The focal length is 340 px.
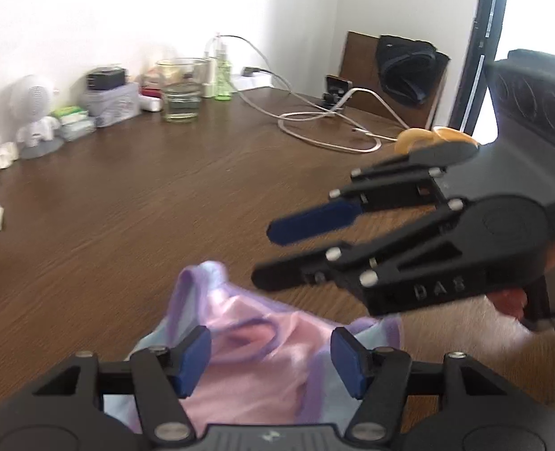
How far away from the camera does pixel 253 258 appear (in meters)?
0.283

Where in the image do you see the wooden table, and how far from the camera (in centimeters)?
(138, 209), 32.7 centimeters

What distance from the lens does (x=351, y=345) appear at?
116 mm

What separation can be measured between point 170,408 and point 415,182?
0.542 ft

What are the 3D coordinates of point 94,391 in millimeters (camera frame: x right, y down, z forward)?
(-46, 41, 67)

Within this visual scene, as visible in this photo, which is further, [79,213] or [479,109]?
[479,109]

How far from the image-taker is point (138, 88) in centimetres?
56.3

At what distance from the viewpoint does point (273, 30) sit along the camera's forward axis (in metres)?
0.955

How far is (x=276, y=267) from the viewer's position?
0.170 metres

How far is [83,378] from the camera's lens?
7.0 centimetres

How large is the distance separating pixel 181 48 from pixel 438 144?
69.9cm

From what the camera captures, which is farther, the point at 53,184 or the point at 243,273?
the point at 53,184

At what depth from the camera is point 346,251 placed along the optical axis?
0.151 meters

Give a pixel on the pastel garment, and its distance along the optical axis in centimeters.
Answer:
[254,361], 19.5 centimeters

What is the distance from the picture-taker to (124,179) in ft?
1.232

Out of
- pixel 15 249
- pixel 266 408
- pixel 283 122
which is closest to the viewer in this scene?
pixel 266 408

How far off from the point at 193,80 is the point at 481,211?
59.1 centimetres

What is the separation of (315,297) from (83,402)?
0.691 feet

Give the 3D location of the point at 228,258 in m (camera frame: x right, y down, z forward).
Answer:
(-0.041, 0.028, 0.280)
